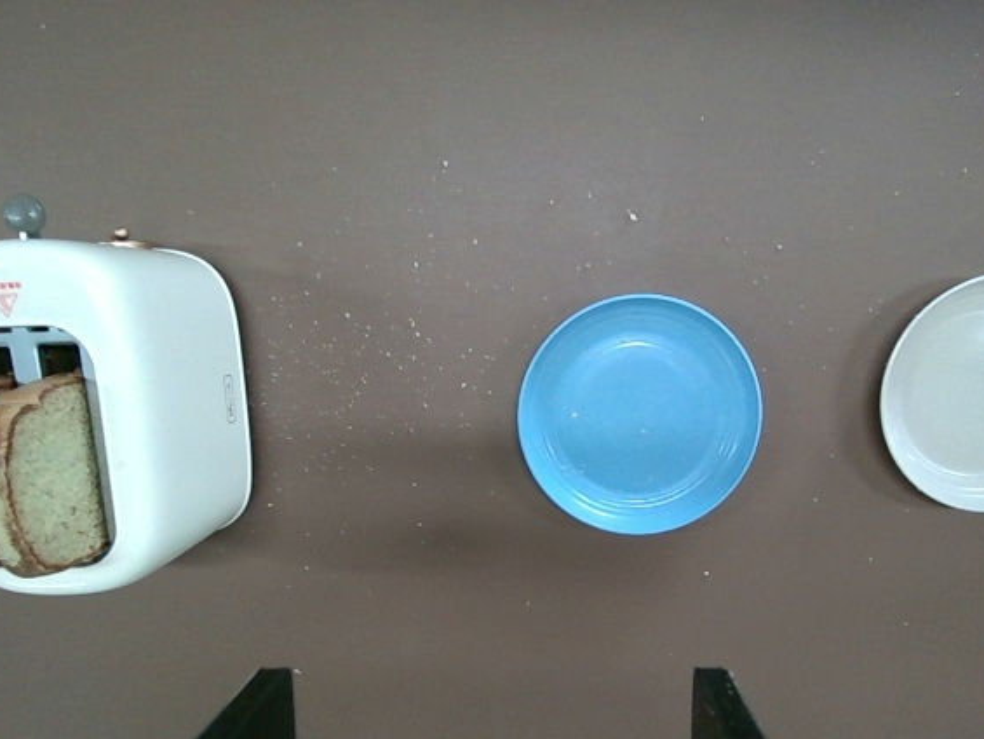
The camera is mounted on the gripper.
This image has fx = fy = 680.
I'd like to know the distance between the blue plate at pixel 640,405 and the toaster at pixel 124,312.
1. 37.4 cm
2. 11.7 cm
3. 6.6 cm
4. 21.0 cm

1

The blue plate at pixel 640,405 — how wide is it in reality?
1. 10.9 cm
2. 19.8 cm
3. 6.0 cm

2

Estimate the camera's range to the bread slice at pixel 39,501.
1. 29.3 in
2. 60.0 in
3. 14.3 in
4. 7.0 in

3

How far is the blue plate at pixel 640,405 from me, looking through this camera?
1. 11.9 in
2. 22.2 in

2

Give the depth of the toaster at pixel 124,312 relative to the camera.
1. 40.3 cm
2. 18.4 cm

1

